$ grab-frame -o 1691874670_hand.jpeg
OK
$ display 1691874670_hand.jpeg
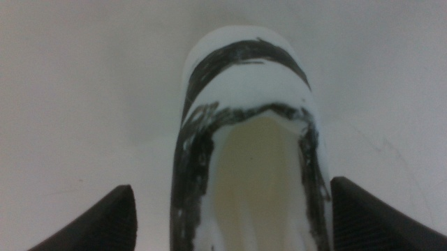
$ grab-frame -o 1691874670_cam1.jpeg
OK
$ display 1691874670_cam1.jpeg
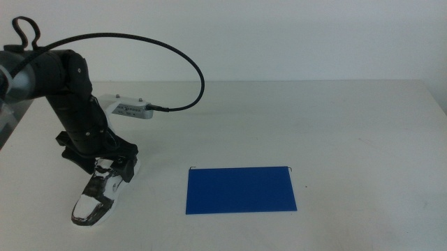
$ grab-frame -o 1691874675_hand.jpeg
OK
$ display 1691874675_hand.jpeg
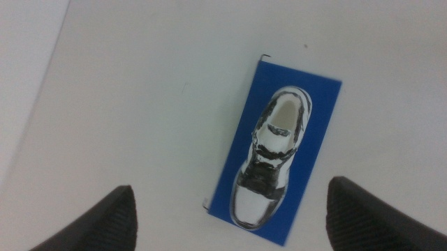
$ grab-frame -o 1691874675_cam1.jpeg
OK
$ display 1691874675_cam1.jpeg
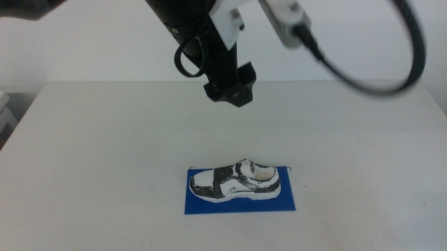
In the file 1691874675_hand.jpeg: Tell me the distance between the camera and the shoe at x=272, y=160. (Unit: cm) 31.5 centimetres.
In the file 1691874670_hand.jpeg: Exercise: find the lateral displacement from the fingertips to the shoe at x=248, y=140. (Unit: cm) Right 0.2 centimetres.
